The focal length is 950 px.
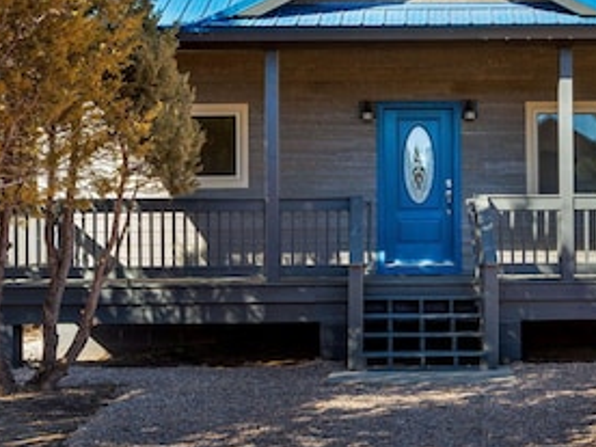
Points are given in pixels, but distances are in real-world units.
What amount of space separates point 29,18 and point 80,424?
303 centimetres

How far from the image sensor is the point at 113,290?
34.2ft

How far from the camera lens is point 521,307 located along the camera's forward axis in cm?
992

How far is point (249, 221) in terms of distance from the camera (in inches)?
466

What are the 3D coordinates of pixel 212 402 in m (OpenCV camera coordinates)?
(-0.72, 1.54, 8.30)

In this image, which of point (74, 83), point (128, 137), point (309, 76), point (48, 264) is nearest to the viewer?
point (74, 83)

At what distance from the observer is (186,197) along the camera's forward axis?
1132 centimetres

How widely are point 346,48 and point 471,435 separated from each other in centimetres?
564

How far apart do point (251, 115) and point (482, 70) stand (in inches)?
119

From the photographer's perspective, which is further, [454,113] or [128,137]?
[454,113]

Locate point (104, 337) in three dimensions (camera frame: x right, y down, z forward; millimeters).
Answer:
(-2346, 1406, 12049)

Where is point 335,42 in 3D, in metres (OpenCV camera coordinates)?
(0.41, -1.95, 10.18)

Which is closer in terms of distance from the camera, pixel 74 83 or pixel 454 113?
pixel 74 83

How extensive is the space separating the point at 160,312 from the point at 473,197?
3.87m

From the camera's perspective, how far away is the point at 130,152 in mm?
8910

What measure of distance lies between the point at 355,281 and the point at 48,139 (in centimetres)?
350

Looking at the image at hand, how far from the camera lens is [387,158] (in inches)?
476

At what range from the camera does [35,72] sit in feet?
22.4

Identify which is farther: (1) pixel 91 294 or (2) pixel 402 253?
(2) pixel 402 253

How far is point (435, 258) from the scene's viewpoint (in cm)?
1189

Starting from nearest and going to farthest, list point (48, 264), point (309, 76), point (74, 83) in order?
point (74, 83) < point (48, 264) < point (309, 76)

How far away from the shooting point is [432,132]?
39.5 feet

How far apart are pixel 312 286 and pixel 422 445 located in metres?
3.86
